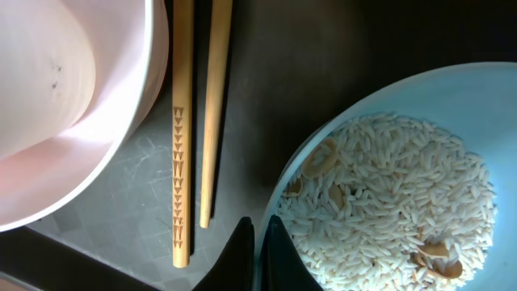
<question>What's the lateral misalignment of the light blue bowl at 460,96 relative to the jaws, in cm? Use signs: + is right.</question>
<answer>7.5</answer>
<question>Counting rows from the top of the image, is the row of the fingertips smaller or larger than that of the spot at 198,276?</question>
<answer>smaller</answer>
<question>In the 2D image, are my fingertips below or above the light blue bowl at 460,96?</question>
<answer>below</answer>
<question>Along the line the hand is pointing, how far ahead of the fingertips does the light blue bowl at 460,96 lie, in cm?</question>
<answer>2.2</answer>
